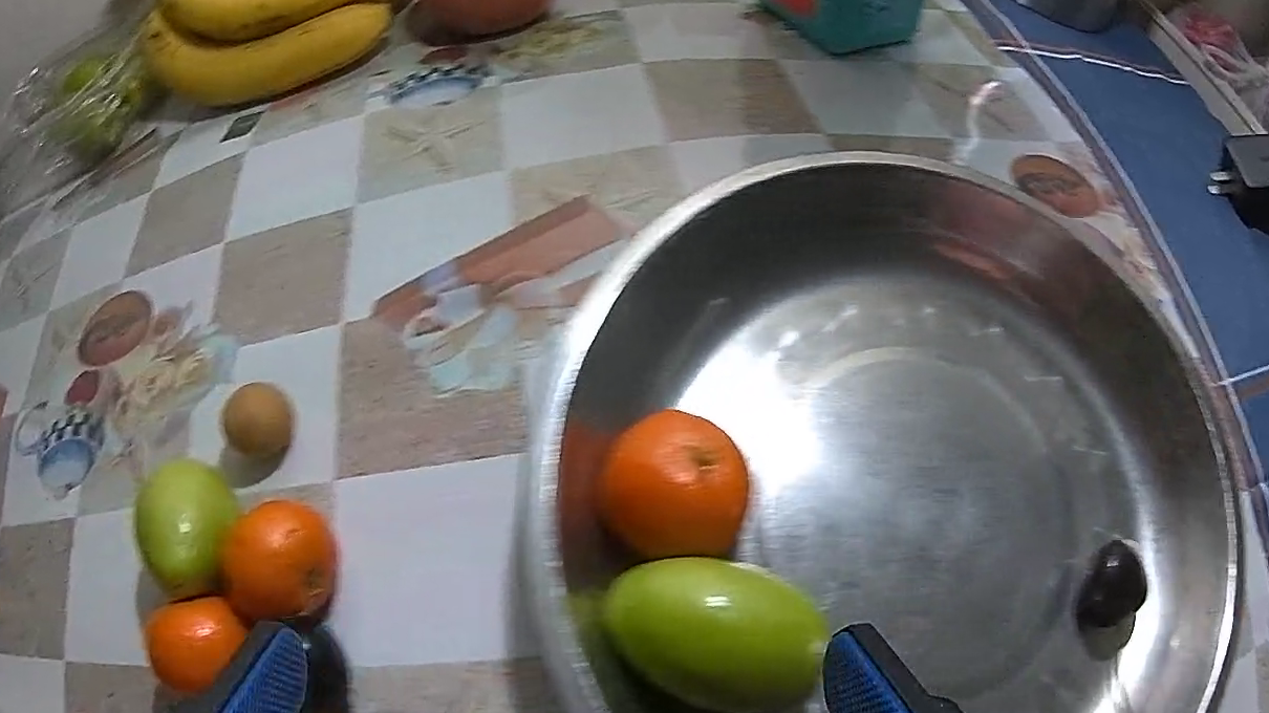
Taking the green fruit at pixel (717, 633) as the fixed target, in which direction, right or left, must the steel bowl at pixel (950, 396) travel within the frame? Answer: left
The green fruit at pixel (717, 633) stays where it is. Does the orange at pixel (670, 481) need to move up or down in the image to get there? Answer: down
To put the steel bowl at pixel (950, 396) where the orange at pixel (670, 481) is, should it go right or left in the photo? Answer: left
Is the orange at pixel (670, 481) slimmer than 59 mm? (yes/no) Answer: Yes
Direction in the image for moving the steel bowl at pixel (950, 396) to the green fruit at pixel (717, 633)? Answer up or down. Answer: down
